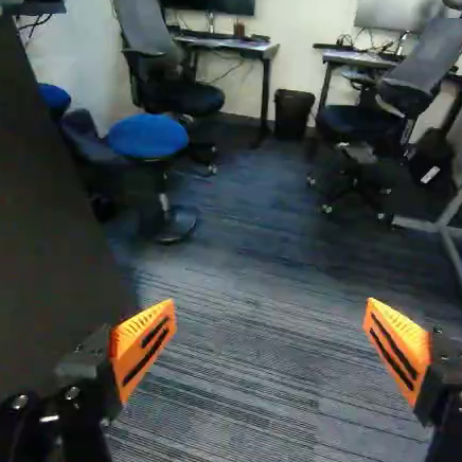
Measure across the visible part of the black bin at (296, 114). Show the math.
Real size ≈ 31.8 cm
Edges: (276, 114), (308, 114)
Size in the image = 308 − 276 = 32 px
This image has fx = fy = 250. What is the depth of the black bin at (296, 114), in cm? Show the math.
Distance = focal length × real size / size in the image = 250 × 31.8 / 32 = 248.4 cm
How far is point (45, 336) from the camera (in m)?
0.556
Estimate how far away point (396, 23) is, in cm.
186.4
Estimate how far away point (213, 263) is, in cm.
129.9
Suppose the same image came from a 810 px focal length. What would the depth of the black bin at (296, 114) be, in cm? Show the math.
Distance = focal length × real size / size in the image = 810 × 31.8 / 32 = 804.9 cm
